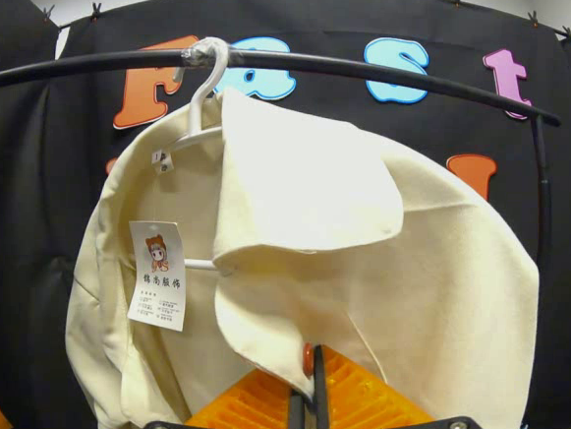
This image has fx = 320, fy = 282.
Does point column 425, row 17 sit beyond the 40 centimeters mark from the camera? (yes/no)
yes

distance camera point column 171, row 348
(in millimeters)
258 millimeters

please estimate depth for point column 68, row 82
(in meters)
0.754 meters

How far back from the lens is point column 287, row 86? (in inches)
31.2 inches

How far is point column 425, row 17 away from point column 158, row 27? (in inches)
35.1 inches

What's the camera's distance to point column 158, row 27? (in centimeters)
82.0 centimeters

